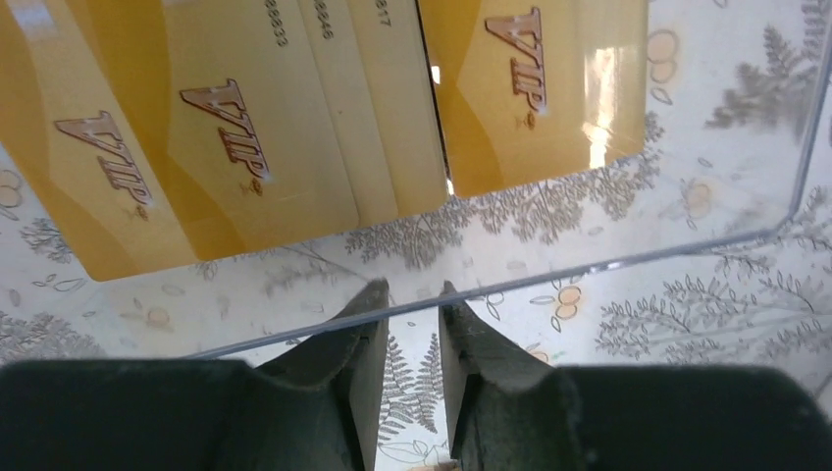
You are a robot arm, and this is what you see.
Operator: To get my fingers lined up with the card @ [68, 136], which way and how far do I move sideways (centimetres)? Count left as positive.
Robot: 9
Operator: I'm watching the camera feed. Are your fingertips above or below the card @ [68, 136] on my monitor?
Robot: below
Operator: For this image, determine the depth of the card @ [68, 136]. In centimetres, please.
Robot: 11
